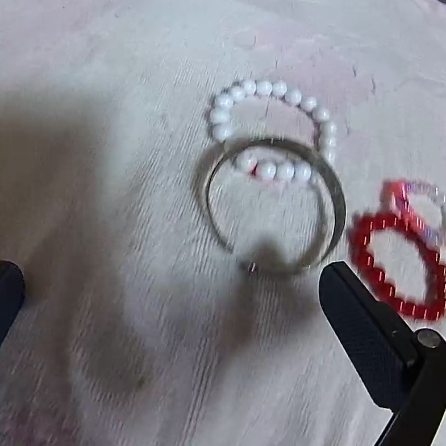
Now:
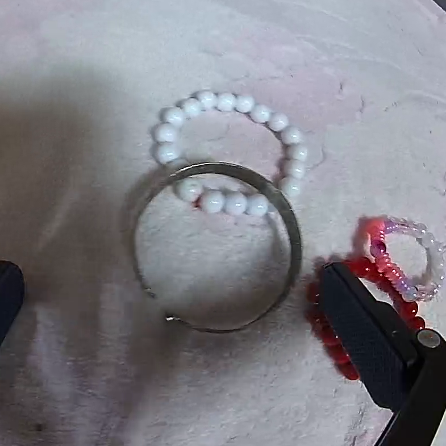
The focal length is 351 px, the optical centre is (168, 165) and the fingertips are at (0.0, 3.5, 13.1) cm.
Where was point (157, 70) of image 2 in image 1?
[200, 62]
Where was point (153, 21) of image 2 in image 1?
[187, 19]
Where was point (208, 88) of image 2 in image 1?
[247, 77]
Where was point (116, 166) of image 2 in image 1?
[180, 145]
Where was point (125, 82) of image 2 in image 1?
[174, 74]
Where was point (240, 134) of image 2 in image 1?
[279, 114]
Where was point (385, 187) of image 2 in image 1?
[401, 155]
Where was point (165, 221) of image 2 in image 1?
[229, 188]
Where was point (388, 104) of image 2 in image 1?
[396, 85]
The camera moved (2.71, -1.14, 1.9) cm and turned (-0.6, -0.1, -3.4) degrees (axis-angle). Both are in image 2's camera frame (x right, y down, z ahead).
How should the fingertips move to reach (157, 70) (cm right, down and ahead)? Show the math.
In image 1: (200, 62)
Lens distortion: small
With the camera's turn undone = (200, 62) rotated by (0.6, 0.1, 3.4) degrees = (207, 60)
Disparity in x = 207 − 157 = 50 px
Pixels from centre = 207 − 168 = 39 px
Depth = (focal length × move right − pixels from centre × move ahead) ÷ disparity = (351 × 2.71 − 39 × 1.9) ÷ 50 = (951.21 − 74.1) ÷ 50 = 877.11 ÷ 50 = 17.5 cm
Right of the camera ≈ -0.6 cm
Down from the camera ≈ -4.9 cm
From the fingertips = (right, down, depth) − fingertips = (-0.6, -4.9, 17.5) − (0.0, 3.5, 13.1) = (-0.6, -8.4, 4.4) cm
If I closed now, would that point be between the fingertips? no
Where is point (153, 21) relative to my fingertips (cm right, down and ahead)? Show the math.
In image 1: (187, 19)
Lens distortion: too large to triangulate
Depth ≈ 18.7 cm
Right of the camera ≈ -0.9 cm
Down from the camera ≈ -8.2 cm
From the fingertips = (right, down, depth) − fingertips = (-0.9, -8.2, 18.7) − (0.0, 3.5, 13.1) = (-0.9, -11.7, 5.6) cm
If I closed now, would that point be between the fingertips? no
